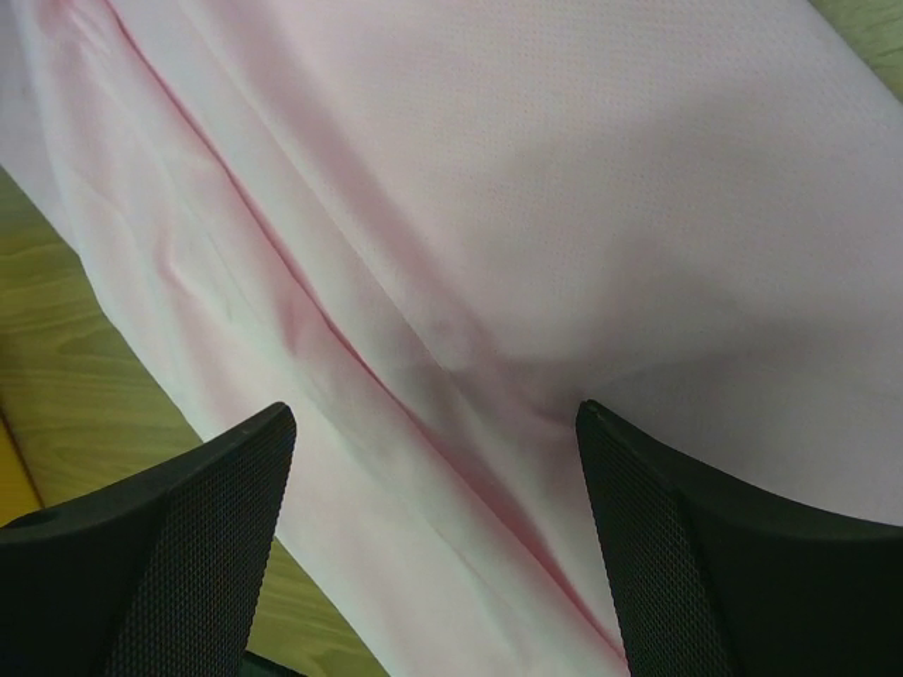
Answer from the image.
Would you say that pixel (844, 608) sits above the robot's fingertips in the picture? no
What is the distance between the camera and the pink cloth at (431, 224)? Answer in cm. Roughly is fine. 16cm
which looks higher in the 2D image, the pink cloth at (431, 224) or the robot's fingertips the pink cloth at (431, 224)
